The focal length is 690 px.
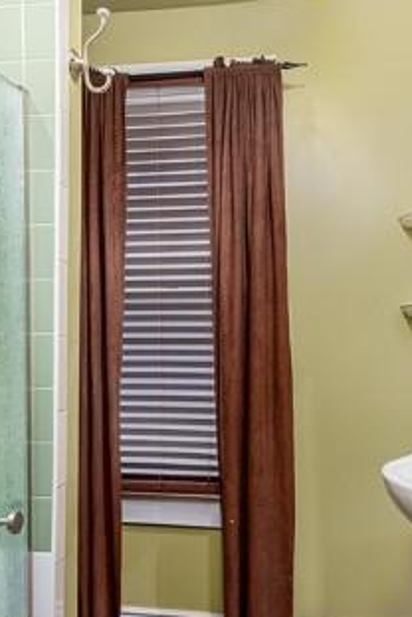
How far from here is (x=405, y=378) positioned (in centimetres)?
266

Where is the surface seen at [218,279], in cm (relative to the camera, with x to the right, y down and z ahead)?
(5, -10, 265)

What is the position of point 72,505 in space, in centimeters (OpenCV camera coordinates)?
(-30, 45, 153)

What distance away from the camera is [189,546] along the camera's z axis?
2.78 metres

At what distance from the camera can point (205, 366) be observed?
9.13ft

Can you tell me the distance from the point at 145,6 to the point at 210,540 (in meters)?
2.19

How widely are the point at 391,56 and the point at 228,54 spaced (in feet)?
2.08

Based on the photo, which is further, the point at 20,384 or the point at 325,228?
the point at 325,228

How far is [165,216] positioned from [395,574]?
168 centimetres

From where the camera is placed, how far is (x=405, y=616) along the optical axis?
8.55ft

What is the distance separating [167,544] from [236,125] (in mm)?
1700

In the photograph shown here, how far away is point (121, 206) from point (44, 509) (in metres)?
1.50

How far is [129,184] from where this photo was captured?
285cm

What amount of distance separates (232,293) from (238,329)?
0.14 m

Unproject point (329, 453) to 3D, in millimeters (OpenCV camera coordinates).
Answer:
(490, 582, 2692)

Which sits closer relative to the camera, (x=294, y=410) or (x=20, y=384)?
(x=20, y=384)

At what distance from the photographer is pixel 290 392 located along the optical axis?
260 centimetres

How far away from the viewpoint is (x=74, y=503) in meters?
1.55

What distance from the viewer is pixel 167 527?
2799mm

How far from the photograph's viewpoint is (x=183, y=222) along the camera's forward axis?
9.19 feet

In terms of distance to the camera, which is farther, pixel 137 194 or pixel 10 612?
pixel 137 194
